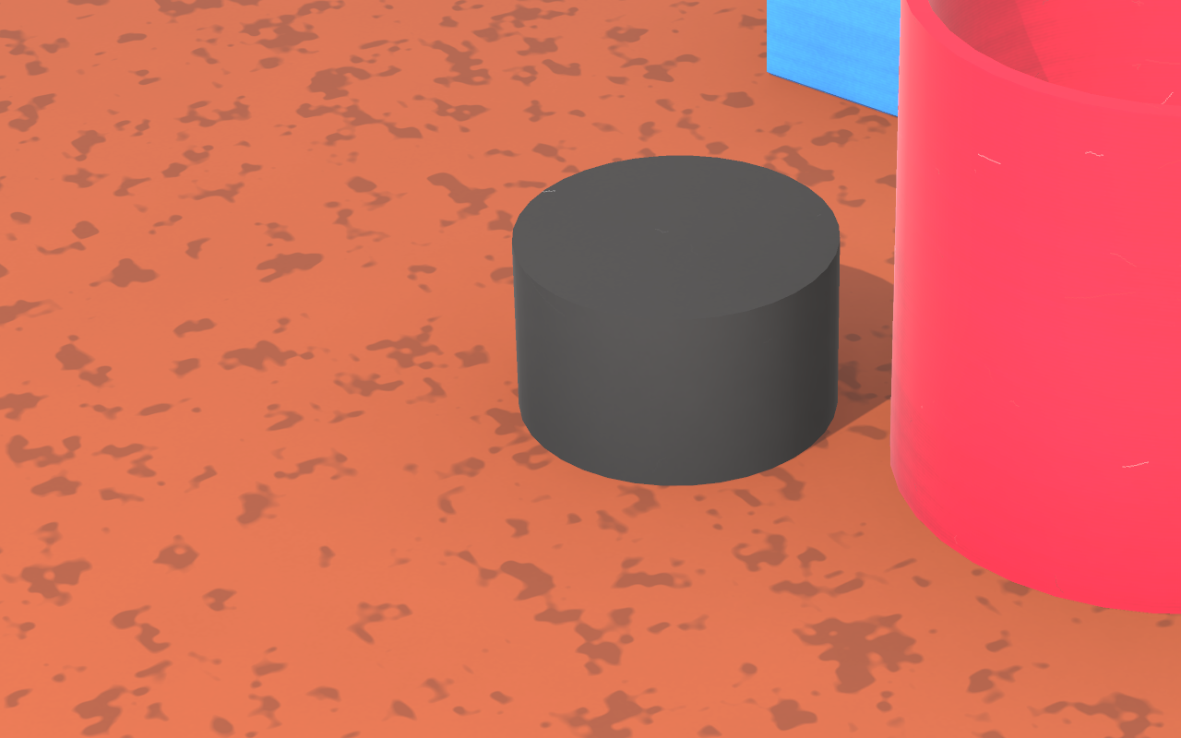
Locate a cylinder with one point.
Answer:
(676, 319)

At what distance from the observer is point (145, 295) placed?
0.584m

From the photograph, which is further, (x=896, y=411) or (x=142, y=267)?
(x=142, y=267)

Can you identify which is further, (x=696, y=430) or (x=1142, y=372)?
(x=696, y=430)

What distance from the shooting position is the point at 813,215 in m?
0.542

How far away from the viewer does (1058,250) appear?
47.7 cm

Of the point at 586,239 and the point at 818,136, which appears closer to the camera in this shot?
the point at 586,239

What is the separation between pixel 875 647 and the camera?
497mm

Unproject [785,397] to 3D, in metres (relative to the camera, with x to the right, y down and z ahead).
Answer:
(0.030, 0.004, 0.531)

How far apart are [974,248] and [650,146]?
14.5cm

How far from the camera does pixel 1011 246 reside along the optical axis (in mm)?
482

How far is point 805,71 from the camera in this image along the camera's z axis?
639mm

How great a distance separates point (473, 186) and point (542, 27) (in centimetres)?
6.2

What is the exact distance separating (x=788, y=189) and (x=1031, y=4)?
0.158 feet

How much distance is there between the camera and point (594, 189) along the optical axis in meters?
0.551

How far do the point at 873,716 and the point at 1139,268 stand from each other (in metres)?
0.071

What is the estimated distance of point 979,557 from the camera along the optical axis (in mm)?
512

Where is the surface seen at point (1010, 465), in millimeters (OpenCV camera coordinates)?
(60, 14, 500)
